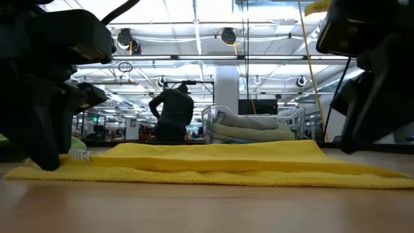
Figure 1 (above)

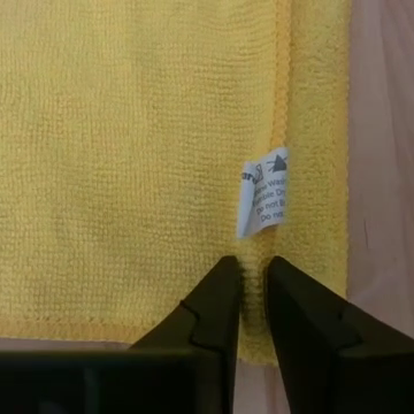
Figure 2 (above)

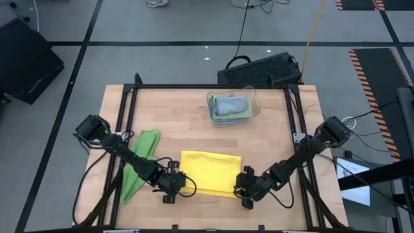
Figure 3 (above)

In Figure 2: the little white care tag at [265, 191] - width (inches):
0.5
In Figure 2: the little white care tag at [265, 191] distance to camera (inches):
4.4
